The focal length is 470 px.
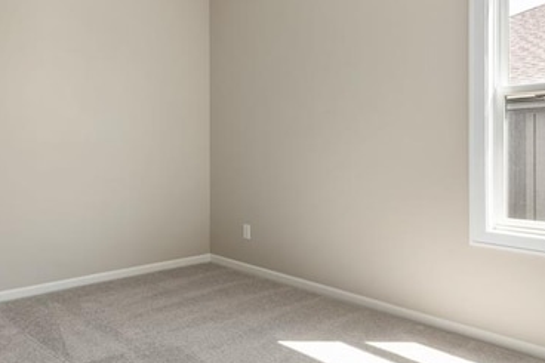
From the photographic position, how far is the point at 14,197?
3.25m

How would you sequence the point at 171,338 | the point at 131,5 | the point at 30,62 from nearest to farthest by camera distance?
the point at 171,338 < the point at 30,62 < the point at 131,5

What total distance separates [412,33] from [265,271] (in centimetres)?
222

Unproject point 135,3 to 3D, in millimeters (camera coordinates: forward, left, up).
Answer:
(3907, 1201, 1562)

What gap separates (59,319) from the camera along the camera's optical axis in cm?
294

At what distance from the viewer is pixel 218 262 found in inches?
180

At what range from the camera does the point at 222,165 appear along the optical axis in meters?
4.49

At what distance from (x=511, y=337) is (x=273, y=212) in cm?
186

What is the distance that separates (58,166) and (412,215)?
2.59 metres

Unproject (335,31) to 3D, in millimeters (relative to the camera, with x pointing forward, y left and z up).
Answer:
(3513, -448, 1108)

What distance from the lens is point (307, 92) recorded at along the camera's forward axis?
3740 mm

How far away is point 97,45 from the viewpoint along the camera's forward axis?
12.0 feet

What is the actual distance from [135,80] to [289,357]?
8.54ft

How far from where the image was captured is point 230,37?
432cm

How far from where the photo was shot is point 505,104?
292 centimetres

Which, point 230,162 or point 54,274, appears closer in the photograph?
point 54,274

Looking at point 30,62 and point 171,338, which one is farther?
point 30,62

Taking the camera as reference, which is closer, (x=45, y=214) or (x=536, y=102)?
(x=536, y=102)

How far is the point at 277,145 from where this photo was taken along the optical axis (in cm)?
400

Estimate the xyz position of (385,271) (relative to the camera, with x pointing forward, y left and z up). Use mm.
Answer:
(3363, -734, -595)

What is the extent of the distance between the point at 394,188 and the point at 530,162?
761 millimetres

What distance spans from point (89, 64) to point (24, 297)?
1.88m

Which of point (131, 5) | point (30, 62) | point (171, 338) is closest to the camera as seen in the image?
point (171, 338)
